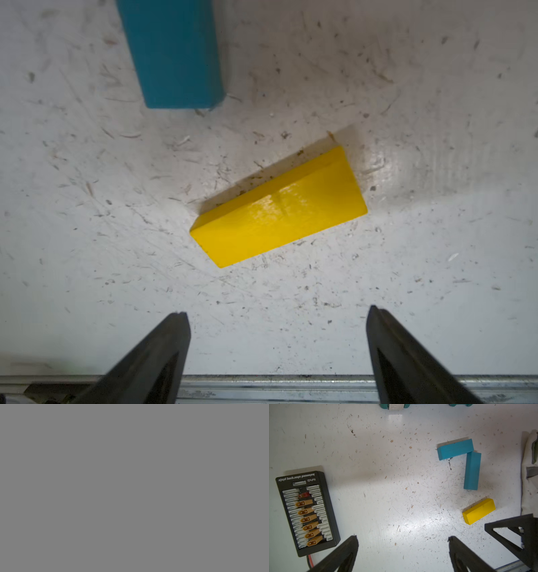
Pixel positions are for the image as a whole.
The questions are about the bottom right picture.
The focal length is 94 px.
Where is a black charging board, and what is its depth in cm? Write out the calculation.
Location: (305, 511)
Endpoints: (299, 473), (321, 550)
Apparent size = sqrt((321 - 299)^2 + (550 - 473)^2) = 80 px
Physical size: about 14.2 cm
Depth = focal length * physical size / apparent size = 94 * 14.2 / 80 = 16.7 cm
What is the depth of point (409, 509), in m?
0.23
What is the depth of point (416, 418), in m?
0.22
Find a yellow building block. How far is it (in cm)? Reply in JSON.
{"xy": [478, 511], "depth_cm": 25.2}
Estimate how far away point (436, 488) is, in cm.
24.1
